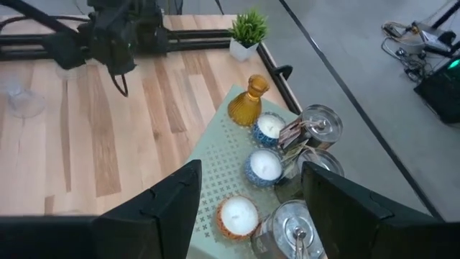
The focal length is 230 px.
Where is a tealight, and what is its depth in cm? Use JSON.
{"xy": [237, 215], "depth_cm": 33.3}
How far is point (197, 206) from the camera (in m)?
0.10
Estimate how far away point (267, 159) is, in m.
0.39
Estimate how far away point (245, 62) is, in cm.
77.6
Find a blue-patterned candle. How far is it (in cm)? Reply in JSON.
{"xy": [269, 125], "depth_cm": 42.8}
